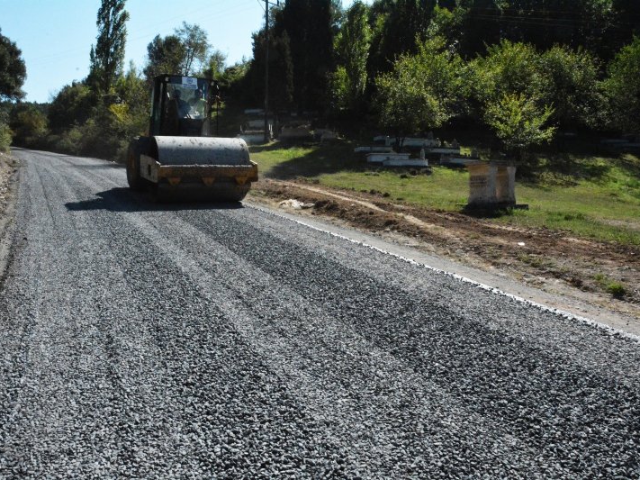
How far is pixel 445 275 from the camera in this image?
7.36 metres

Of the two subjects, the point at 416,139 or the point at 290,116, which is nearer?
the point at 416,139

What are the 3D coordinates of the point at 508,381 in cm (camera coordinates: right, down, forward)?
(132, 99, 430)

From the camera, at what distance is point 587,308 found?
6.39 meters

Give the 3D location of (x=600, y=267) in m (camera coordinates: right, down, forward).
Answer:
(3.68, 0.35, 8.08)

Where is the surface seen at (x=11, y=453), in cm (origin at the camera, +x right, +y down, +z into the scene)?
(-168, 116, 332)

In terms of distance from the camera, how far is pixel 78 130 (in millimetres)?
50814

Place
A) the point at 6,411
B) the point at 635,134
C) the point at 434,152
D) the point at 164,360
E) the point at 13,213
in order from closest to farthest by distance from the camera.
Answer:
the point at 6,411, the point at 164,360, the point at 13,213, the point at 434,152, the point at 635,134

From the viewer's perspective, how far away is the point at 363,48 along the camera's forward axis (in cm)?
4076

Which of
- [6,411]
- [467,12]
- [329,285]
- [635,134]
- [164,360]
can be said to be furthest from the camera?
[467,12]

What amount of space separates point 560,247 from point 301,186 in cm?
1001

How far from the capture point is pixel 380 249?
9.18 m

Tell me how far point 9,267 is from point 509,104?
2601 cm

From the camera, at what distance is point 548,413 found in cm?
385

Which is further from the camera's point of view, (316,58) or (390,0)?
(390,0)

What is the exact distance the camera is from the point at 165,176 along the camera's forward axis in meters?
12.3

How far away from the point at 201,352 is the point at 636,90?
3683 centimetres

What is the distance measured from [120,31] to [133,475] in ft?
203

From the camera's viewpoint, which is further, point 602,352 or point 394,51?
point 394,51

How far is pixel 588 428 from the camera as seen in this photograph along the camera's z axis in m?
3.68

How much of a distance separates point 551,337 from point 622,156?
36456 millimetres

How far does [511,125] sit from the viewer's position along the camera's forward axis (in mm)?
28567

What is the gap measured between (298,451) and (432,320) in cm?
251
